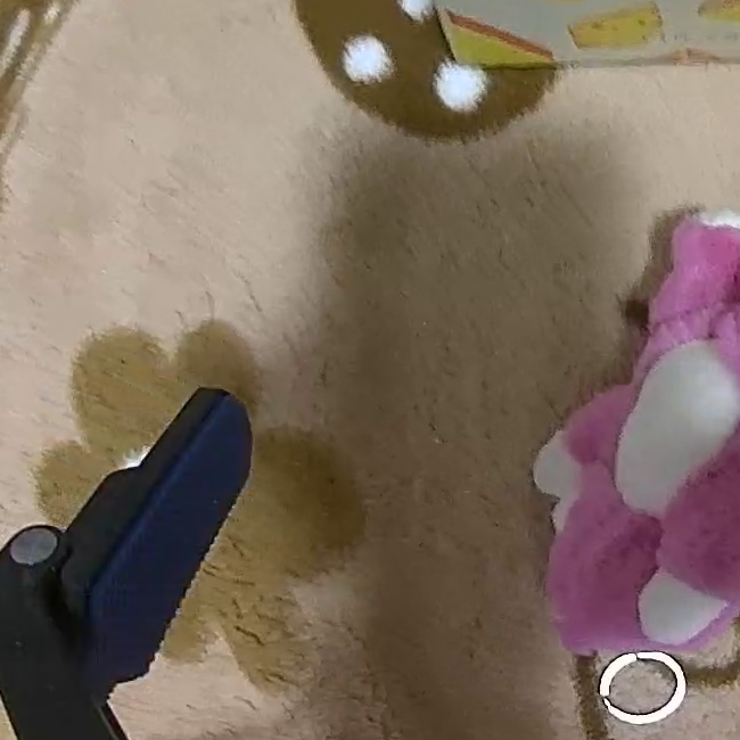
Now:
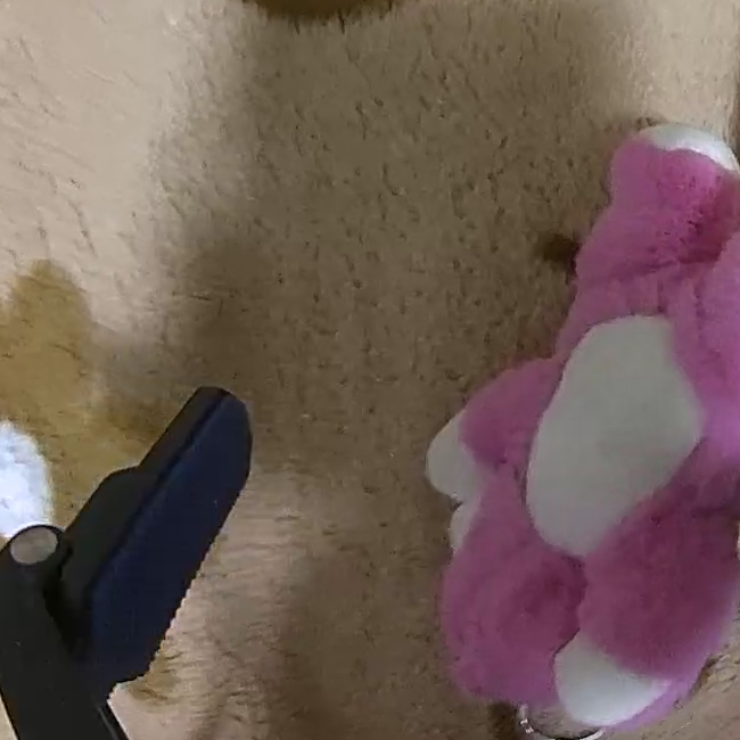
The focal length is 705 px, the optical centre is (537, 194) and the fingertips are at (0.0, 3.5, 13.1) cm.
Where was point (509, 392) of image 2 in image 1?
[599, 408]
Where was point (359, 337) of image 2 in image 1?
[479, 378]
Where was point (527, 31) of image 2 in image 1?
[605, 147]
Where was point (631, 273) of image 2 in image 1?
[688, 313]
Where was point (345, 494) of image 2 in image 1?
[465, 502]
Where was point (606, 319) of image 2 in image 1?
[670, 348]
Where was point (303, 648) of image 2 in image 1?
[421, 635]
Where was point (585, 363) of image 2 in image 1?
[656, 379]
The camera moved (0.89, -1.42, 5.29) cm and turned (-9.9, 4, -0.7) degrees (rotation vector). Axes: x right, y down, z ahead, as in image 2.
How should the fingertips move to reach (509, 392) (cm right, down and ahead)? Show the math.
In image 1: (599, 408)
Lens distortion: small
With the camera's turn undone = (599, 408) rotated by (9.9, -4, 0.7) degrees = (546, 280)
Shift in y = 280 - 392 = -112 px
Pixels from centre = 280 - 194 = 86 px
Depth = (focal length * move down - pixels from centre * move ahead) / shift = (705 * (-1.42) - 86 * 5.29) / (-112) = (-1001.1 - 454.94) / (-112) = -1456.04 / (-112) = 13.0 cm
Right of the camera = (x - centre x) * depth / focal length = (509 - 537) * 13.0 / 705 = -0.5 cm
Down from the camera = (y - centre y) * depth / focal length = (392 - 194) * 13.0 / 705 = 3.7 cm
From the fingertips = (right, down, depth) - fingertips = (-0.5, 3.7, 13.0) - (0.0, 3.5, 13.1) = (-0.5, 0.2, -0.1) cm
If I closed now, would that point be between the fingertips? yes
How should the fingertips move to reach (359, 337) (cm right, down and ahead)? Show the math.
In image 1: (479, 378)
Lens distortion: small
With the camera's turn undone = (479, 378) rotated by (9.9, -4, 0.7) degrees = (430, 252)
Shift in y = 252 - 337 = -85 px
Pixels from centre = 252 - 194 = 58 px
Depth = (focal length * move down - pixels from centre * move ahead) / shift = (705 * (-1.42) - 58 * 5.29) / (-85) = (-1001.1 - 306.82) / (-85) = -1307.92 / (-85) = 15.4 cm
Right of the camera = (x - centre x) * depth / focal length = (359 - 537) * 15.4 / 705 = -3.9 cm
Down from the camera = (y - centre y) * depth / focal length = (337 - 194) * 15.4 / 705 = 3.1 cm
From the fingertips = (right, down, depth) - fingertips = (-3.9, 3.1, 15.4) - (0.0, 3.5, 13.1) = (-3.9, -0.4, 2.3) cm
If I closed now, would that point be between the fingertips? no
